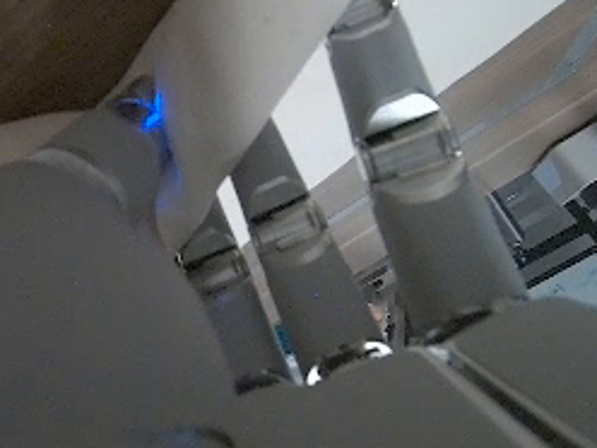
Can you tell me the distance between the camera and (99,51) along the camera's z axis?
139mm

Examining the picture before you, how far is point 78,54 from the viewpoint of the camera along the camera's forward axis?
0.135 metres

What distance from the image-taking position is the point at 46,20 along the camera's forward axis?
4.71 inches

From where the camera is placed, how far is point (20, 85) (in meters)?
0.129

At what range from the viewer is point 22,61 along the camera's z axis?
0.124 metres

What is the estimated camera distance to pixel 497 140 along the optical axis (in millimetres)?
513

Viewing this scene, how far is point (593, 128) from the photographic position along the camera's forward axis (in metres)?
0.654

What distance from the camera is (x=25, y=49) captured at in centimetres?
12.2

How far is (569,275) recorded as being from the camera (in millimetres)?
2263
